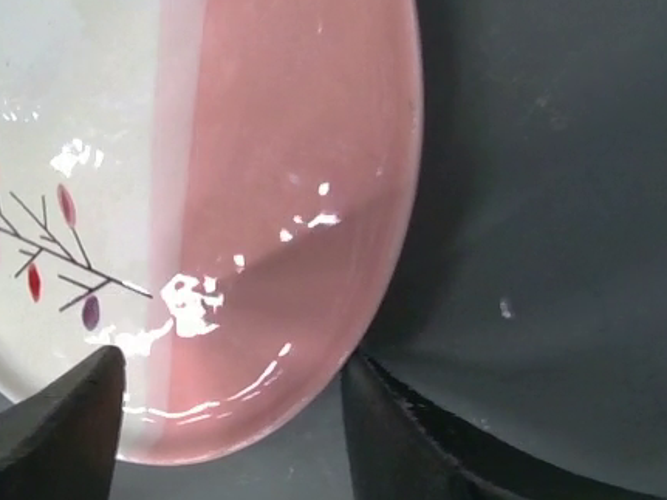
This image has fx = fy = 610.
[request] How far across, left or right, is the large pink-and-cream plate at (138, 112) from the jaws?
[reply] Left 2.4 centimetres
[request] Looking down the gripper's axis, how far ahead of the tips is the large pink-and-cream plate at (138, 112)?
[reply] 5.4 centimetres
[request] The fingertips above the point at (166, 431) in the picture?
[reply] Yes
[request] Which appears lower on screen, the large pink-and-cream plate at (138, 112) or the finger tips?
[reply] The finger tips
